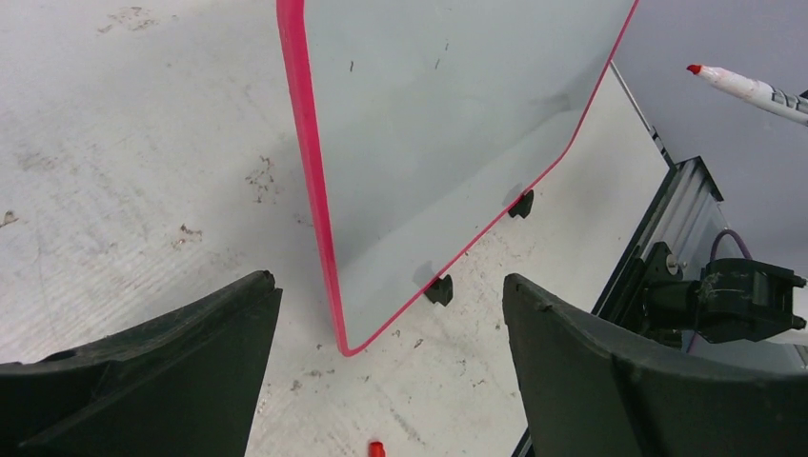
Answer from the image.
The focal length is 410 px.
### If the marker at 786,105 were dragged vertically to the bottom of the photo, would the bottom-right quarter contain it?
Yes

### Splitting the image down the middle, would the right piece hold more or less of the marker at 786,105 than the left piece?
More

